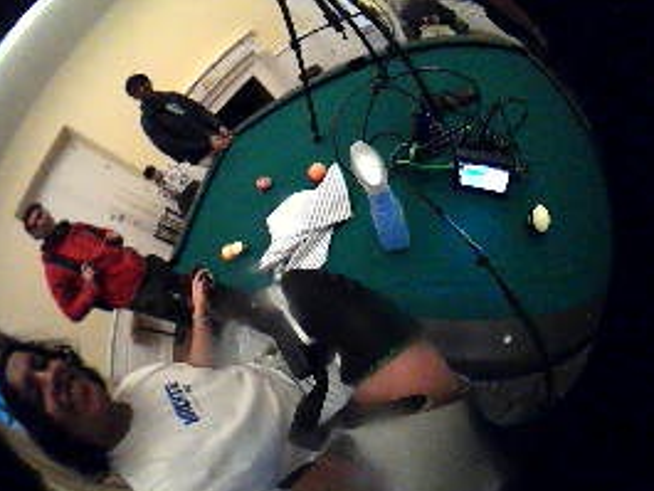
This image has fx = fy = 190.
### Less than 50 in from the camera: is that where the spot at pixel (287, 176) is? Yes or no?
Yes.

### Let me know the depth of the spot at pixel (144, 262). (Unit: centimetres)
84.2 cm.

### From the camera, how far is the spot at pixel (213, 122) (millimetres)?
1220 mm.

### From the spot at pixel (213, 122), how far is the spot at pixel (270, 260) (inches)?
59.9 in.

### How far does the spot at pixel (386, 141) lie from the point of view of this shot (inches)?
21.1 in.

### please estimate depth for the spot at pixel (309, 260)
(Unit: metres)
0.497 m.

